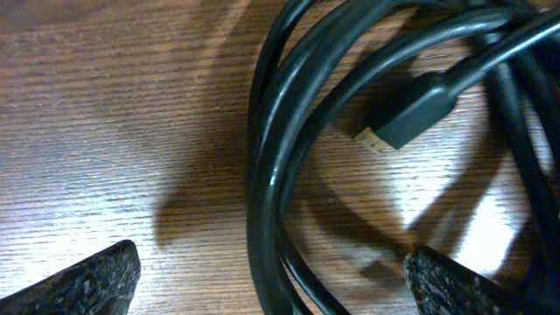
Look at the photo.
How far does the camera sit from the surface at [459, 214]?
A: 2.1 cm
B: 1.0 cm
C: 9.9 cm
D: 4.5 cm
C: 9.9 cm

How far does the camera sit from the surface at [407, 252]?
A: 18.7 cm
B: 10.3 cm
B: 10.3 cm

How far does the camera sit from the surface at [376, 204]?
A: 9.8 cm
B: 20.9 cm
A: 9.8 cm

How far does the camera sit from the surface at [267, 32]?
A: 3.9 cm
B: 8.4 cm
B: 8.4 cm

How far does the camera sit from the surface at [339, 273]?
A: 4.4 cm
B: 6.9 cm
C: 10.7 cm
C: 10.7 cm

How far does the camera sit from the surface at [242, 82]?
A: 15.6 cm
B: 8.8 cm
B: 8.8 cm

